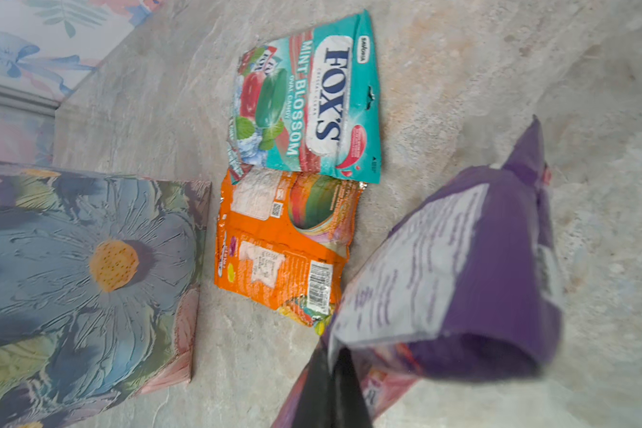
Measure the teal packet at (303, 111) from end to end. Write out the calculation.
Actual size ≈ 12.0 cm
Edges: (301, 32), (305, 171)
Size in the image = √((305 - 301)² + (171 - 32)²) = 139 px
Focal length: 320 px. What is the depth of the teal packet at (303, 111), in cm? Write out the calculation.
Depth = focal length · actual size / size in the image = 320 · 12.0 / 139 = 27.6 cm
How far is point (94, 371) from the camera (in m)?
0.25
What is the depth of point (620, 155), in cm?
17.5
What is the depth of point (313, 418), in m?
0.07
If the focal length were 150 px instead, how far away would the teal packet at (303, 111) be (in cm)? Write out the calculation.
Depth = focal length · actual size / size in the image = 150 · 12.0 / 139 = 12.9 cm
